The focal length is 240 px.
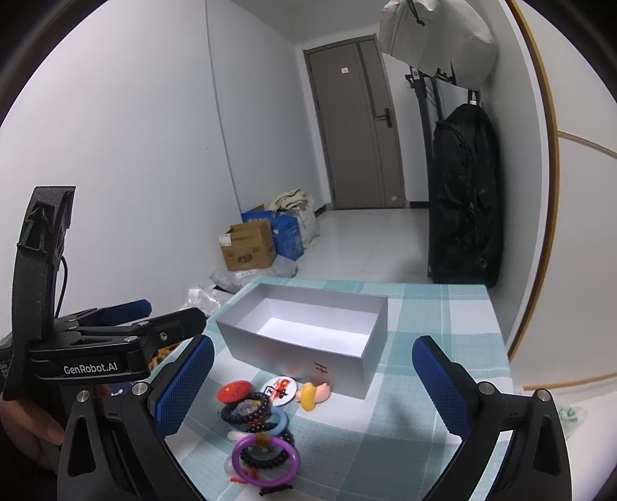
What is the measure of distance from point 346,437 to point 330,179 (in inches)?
104.89

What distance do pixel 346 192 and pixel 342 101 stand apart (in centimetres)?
106.1

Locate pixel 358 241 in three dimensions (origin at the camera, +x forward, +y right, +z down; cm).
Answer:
(174.6, 32.9, -19.6)

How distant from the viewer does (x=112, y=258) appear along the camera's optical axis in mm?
732

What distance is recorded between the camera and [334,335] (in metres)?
0.299

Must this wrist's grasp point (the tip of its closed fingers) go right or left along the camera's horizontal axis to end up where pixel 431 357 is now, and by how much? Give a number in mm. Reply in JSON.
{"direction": "right", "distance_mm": 47}

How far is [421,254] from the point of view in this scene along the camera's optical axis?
138.1 centimetres

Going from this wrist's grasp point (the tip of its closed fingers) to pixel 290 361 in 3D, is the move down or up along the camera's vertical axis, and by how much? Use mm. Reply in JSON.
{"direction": "down", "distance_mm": 58}

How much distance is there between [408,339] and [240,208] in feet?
4.634

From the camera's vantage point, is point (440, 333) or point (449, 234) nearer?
point (440, 333)

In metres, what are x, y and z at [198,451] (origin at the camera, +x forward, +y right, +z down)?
(0.159, -0.113, 0.180)

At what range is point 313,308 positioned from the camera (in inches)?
12.25

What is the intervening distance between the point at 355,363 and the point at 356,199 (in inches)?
101.28

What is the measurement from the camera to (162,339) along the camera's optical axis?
0.108m

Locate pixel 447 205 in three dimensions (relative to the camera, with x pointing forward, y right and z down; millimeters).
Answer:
(422, 273, -126)

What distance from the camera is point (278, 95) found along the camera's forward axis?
169.8 centimetres

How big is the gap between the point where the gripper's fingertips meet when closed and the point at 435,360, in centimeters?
6.7

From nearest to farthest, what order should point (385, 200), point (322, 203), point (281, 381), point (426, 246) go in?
point (281, 381) → point (426, 246) → point (385, 200) → point (322, 203)

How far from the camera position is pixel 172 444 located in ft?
0.534

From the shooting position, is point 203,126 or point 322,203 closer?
point 203,126

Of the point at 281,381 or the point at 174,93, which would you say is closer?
the point at 281,381

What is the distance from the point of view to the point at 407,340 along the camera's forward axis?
26.6 centimetres

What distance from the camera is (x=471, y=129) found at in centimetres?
33.6

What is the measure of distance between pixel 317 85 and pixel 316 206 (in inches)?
55.71

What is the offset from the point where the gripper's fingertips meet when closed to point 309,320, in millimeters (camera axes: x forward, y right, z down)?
(194, -7, 37)

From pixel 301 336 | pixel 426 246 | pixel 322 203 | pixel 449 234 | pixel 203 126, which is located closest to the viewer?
pixel 301 336

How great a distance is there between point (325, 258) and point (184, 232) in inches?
34.99
